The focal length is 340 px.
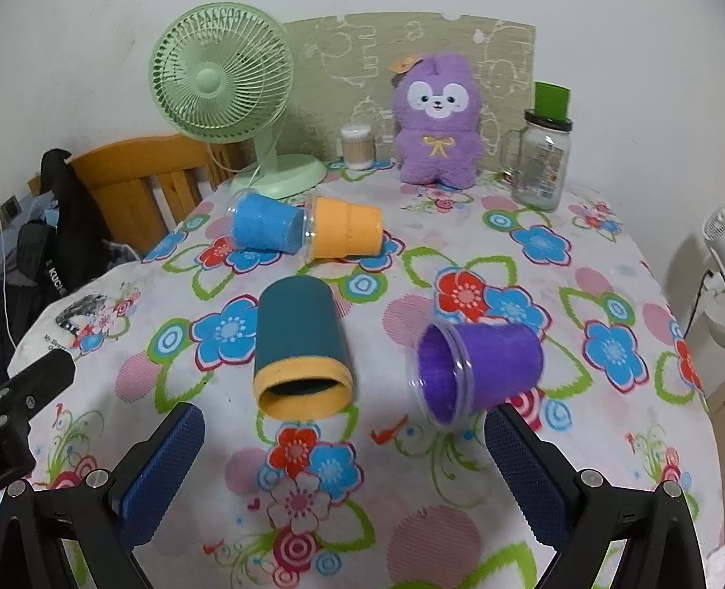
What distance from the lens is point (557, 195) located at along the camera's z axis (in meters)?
0.414

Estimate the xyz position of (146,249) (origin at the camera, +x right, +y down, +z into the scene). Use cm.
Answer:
(-63.4, -14.1, 84.1)

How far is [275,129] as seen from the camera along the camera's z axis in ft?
1.627

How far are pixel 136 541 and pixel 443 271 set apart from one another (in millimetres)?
336

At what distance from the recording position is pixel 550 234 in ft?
1.291

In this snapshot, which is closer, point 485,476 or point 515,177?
point 485,476

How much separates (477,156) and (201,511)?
0.545 m

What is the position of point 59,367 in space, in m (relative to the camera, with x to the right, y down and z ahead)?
(-0.136, 0.031, 0.102)

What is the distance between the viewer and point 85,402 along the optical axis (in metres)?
0.238

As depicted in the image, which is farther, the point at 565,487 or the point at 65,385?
the point at 65,385

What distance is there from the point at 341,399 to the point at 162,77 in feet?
1.571

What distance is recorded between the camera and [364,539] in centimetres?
16.5

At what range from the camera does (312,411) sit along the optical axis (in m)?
0.235

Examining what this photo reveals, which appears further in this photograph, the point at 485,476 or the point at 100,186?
the point at 100,186

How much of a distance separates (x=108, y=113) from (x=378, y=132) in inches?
27.19

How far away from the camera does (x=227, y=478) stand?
196 mm

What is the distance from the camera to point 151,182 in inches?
27.91

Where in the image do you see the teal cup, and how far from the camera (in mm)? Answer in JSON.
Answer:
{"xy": [301, 349], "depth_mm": 210}
